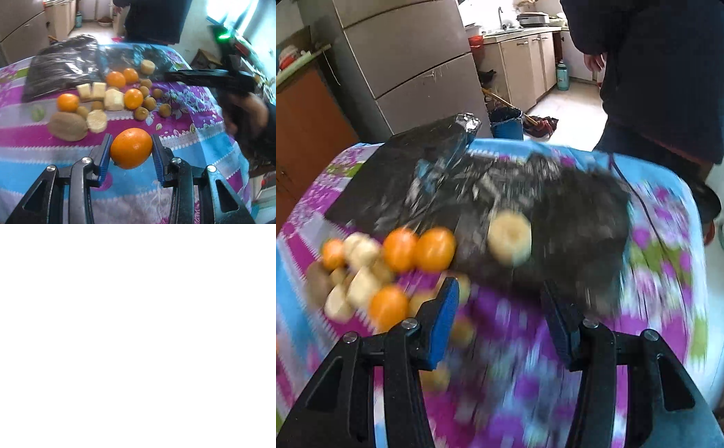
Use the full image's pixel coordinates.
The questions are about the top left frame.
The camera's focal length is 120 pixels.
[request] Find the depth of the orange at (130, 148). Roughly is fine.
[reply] That's 10 centimetres.
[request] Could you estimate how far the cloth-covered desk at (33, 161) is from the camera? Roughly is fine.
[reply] Maybe 14 centimetres.
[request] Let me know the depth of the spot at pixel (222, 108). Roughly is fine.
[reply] Close to 18 centimetres.
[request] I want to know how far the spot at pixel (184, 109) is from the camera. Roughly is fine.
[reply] The spot at pixel (184, 109) sits about 26 centimetres away.
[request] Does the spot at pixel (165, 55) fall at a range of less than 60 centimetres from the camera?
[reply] Yes
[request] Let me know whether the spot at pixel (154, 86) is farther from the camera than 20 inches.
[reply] No
